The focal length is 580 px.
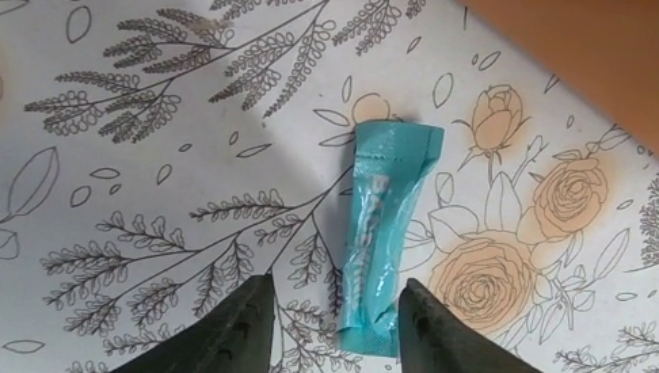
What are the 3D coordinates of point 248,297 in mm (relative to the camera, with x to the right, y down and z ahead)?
(-17, 24, 124)

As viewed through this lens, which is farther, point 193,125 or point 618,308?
point 618,308

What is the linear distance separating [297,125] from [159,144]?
3.6 cm

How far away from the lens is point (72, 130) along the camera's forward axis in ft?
0.473

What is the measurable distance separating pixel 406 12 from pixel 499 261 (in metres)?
0.084

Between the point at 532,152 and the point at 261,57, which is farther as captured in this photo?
the point at 532,152

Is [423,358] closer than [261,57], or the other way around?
[423,358]

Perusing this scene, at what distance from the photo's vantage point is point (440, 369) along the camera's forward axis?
0.281ft

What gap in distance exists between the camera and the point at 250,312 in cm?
11.4

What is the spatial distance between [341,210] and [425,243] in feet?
0.098

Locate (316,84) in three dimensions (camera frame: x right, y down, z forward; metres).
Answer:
(-0.003, -0.026, 0.154)

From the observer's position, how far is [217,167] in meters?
0.155

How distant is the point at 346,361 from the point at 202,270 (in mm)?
57

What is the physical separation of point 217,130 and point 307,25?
35 millimetres

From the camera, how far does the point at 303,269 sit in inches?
6.74

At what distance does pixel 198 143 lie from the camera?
5.99 inches

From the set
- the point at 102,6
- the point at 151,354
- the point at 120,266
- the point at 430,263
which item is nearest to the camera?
the point at 151,354

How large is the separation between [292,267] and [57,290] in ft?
0.209

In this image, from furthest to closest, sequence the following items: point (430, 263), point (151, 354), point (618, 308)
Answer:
1. point (618, 308)
2. point (430, 263)
3. point (151, 354)

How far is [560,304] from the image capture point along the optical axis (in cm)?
19.9

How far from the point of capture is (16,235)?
14.9cm

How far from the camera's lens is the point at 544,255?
19.0cm

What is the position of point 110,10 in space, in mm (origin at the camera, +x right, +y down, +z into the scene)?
(-51, -41, 137)
